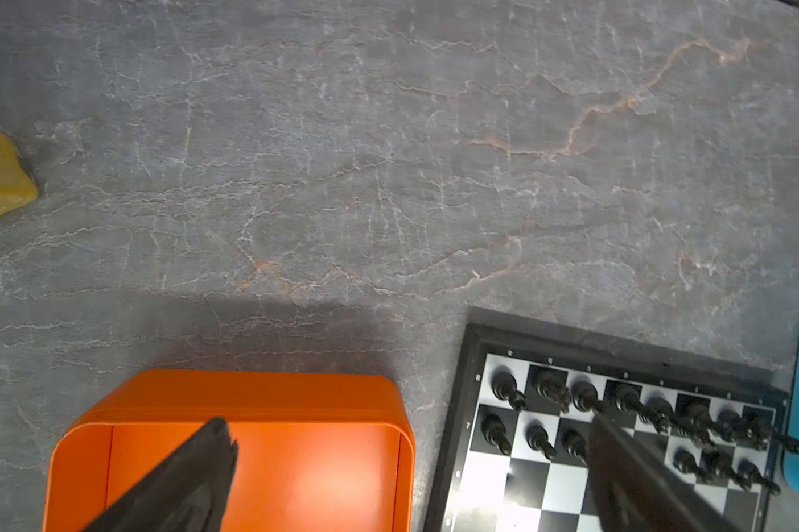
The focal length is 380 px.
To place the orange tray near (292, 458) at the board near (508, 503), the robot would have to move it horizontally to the right in the image.
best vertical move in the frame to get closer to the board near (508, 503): down
